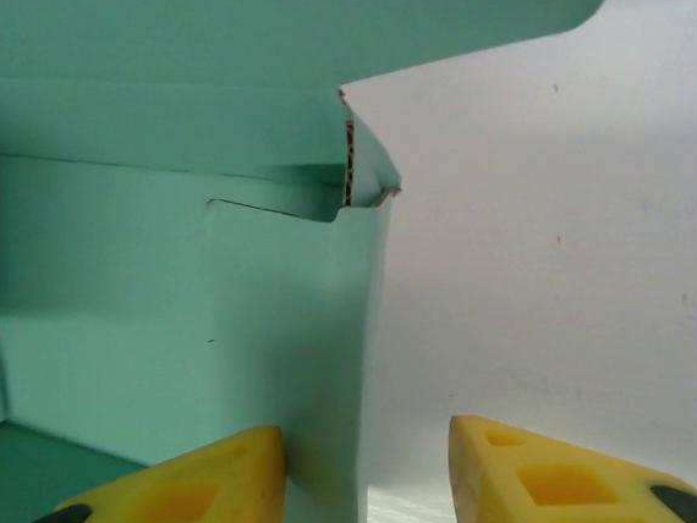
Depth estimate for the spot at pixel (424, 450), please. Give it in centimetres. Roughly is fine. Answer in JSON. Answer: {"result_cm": 15}
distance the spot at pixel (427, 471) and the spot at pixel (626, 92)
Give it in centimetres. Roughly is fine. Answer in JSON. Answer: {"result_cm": 14}
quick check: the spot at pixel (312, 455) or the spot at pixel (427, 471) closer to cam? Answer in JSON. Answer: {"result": "spot at pixel (312, 455)"}
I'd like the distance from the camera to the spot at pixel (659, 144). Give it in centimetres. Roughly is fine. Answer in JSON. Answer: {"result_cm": 15}
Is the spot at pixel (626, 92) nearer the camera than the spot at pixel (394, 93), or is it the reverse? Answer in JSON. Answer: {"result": "spot at pixel (626, 92)"}
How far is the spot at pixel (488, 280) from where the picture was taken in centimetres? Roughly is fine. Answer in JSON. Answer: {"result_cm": 16}
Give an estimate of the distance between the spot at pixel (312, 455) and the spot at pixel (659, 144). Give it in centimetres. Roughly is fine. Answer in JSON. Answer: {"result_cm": 14}
